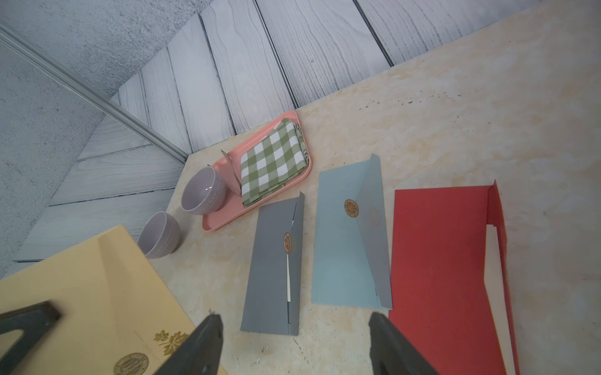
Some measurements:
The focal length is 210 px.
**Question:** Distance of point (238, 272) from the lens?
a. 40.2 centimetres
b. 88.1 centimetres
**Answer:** a. 40.2 centimetres

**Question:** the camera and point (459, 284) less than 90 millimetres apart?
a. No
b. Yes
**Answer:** a. No

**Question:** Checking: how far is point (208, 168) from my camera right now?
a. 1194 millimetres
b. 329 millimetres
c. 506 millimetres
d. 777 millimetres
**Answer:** c. 506 millimetres

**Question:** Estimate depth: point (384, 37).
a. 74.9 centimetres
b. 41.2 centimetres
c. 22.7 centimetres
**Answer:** b. 41.2 centimetres

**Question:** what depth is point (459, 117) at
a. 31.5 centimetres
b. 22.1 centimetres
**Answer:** a. 31.5 centimetres

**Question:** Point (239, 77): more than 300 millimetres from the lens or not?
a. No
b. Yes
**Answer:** b. Yes

